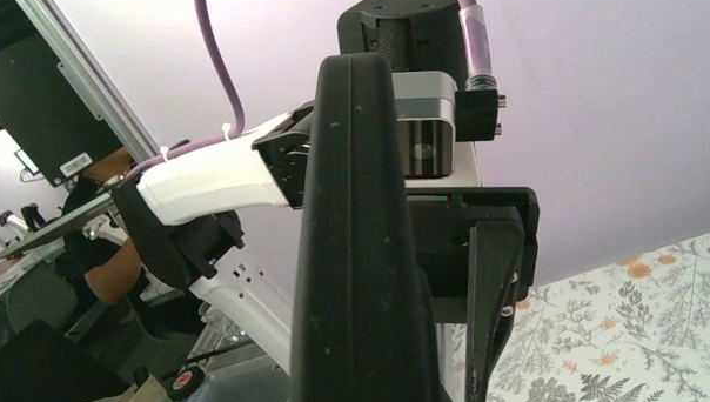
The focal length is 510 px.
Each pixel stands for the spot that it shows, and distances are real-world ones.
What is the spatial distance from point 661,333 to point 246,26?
66.1 cm

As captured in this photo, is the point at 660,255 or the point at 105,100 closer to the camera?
the point at 660,255

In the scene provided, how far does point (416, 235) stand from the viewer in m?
0.227

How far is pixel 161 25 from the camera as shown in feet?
2.378

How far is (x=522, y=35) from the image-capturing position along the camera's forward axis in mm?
656

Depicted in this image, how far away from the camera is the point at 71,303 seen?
6.654 feet

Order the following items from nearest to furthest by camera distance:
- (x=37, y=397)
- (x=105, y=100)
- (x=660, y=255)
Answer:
(x=660, y=255) → (x=105, y=100) → (x=37, y=397)

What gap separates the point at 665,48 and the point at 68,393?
154.5 cm

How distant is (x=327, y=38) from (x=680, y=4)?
1.455 ft

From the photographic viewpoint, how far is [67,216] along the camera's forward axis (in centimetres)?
95.7

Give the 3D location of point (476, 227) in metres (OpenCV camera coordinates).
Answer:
(0.051, 0.011, 0.212)

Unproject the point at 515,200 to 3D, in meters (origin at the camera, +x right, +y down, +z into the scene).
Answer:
(0.074, 0.000, 0.231)

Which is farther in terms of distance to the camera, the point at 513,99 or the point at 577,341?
the point at 513,99

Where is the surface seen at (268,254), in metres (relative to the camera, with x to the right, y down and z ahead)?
(-0.151, 0.094, 0.883)

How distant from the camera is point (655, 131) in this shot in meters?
0.683

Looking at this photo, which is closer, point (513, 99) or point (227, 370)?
point (513, 99)

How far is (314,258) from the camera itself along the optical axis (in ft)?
0.212

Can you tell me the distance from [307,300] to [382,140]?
0.029 m

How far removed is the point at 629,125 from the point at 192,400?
0.892 metres

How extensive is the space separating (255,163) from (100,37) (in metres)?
0.529

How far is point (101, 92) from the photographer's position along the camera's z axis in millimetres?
779

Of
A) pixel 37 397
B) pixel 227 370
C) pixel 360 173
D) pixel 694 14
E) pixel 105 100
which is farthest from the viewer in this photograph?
pixel 37 397

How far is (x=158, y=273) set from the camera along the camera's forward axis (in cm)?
50.6
